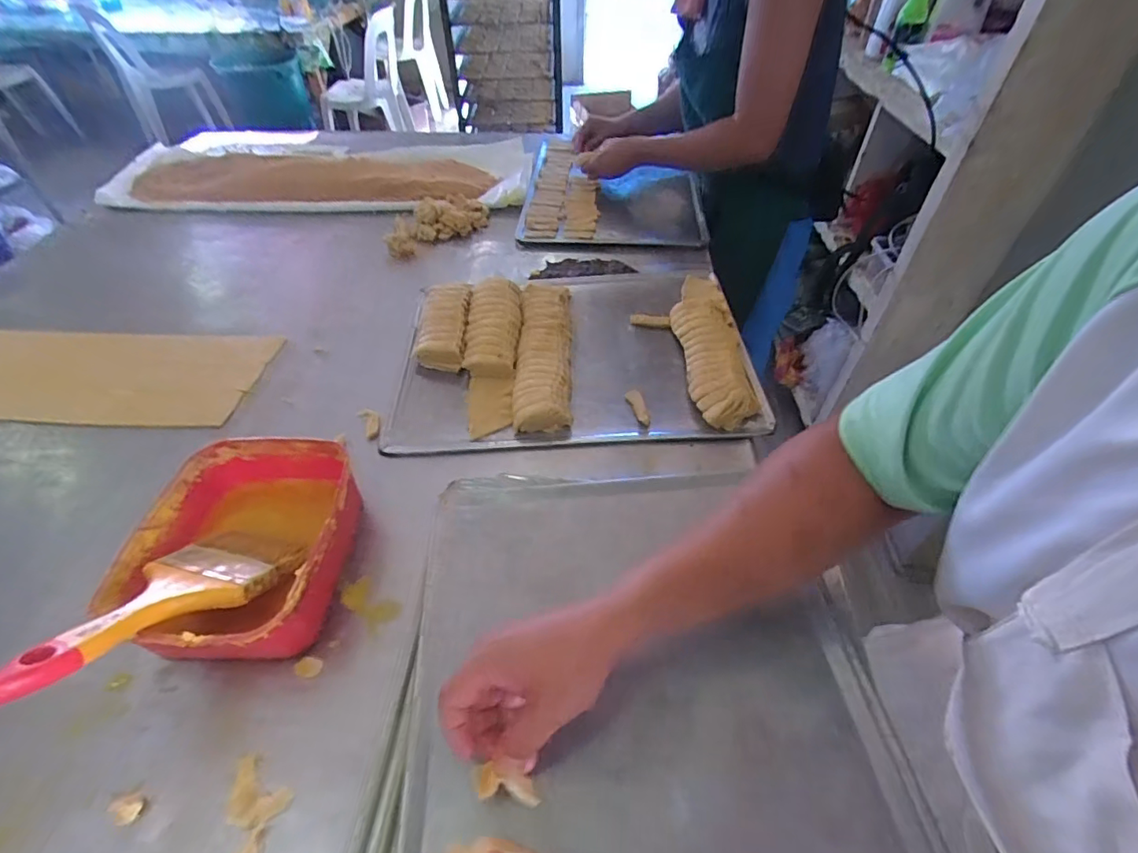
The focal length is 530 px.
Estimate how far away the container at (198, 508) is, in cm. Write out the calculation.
Edge pixels: (89, 611), (345, 448)
Actual span ≈ 27.6 cm
Span in the image = √((345 − 89)² + (611 − 448)²) = 303 px
Depth = focal length × actual span / span in the image = 530 × 27.6 / 303 = 48.3 cm
